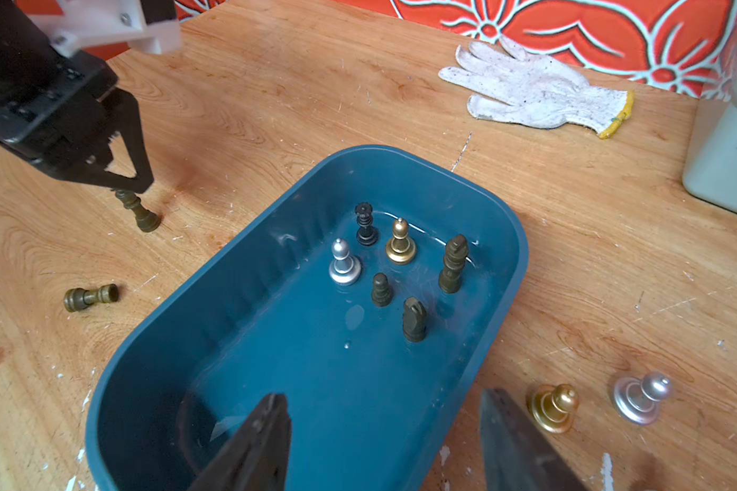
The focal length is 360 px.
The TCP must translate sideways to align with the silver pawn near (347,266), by 3.0 cm to the left.
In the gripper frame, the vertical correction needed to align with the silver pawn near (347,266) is 7.4 cm down.
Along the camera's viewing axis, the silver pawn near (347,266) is 27.7 cm out.
